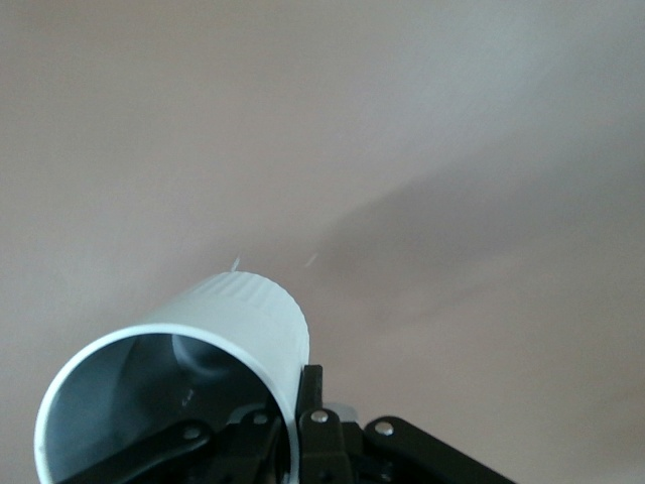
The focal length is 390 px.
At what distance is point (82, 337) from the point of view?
1.147 ft

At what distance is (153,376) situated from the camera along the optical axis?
178mm

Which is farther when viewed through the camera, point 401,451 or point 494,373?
point 494,373

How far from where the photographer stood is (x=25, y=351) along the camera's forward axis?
35.5 centimetres

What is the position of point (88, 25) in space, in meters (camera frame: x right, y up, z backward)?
(-0.184, 0.170, -0.301)

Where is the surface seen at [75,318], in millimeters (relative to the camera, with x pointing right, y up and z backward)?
(-224, -67, -346)

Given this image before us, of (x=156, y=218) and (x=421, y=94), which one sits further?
(x=156, y=218)

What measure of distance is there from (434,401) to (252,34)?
1.126ft

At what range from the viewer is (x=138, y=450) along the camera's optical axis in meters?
0.10

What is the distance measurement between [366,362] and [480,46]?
0.27 m

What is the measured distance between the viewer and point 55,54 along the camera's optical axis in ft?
1.00

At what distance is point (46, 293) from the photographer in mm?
343

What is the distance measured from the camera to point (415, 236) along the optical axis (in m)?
0.32

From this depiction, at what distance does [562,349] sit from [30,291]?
18.52 inches

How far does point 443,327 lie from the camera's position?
0.34 meters

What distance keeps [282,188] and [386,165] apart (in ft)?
0.28

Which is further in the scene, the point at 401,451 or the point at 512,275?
the point at 512,275
